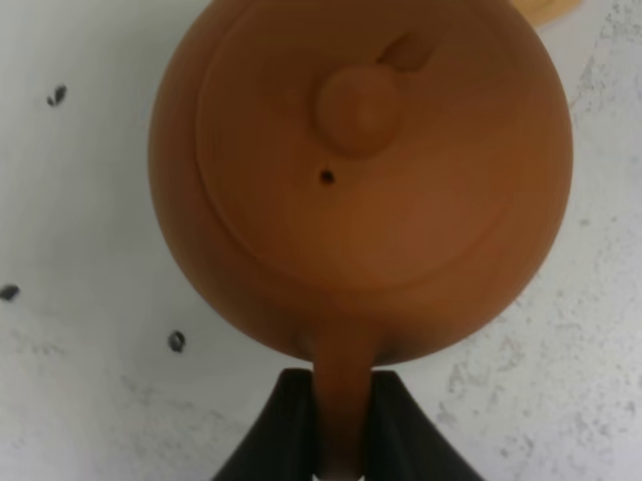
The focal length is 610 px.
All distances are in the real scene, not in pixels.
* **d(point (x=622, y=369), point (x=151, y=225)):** 0.167 meters
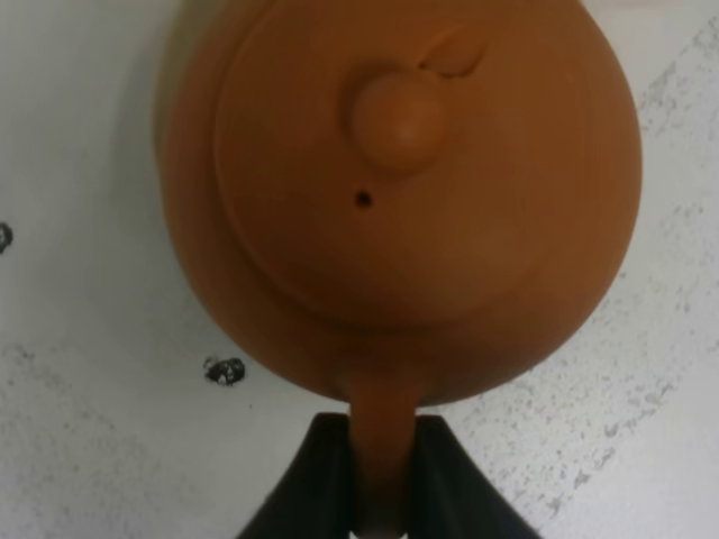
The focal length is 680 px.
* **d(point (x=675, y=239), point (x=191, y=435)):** 0.128 meters
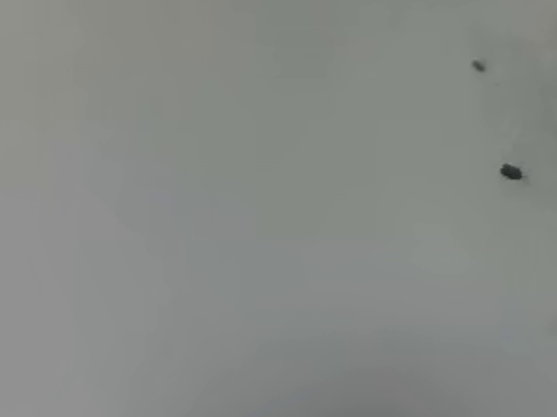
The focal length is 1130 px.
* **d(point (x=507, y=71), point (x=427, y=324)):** 0.137 meters
